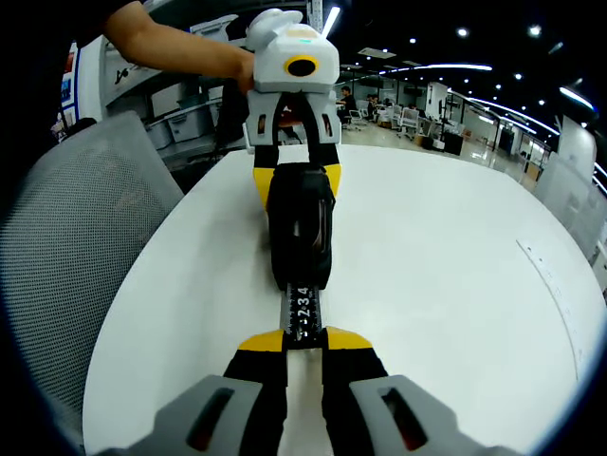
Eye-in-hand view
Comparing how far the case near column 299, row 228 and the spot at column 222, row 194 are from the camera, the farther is the spot at column 222, row 194.
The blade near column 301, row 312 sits 12.6cm from the camera.
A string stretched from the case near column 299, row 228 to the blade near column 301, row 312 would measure 5.6cm.
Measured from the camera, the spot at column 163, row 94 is 144.7cm away.
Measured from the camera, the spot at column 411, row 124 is 387.0cm away.
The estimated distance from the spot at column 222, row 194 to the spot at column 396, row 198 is 28.0cm.
